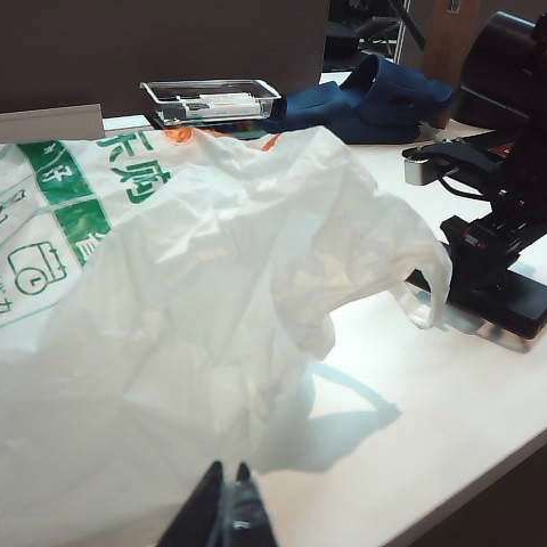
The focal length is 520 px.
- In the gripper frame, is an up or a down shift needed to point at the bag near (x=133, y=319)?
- Move the gripper down.
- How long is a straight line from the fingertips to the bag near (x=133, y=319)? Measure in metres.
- About 0.139 m straight-line.
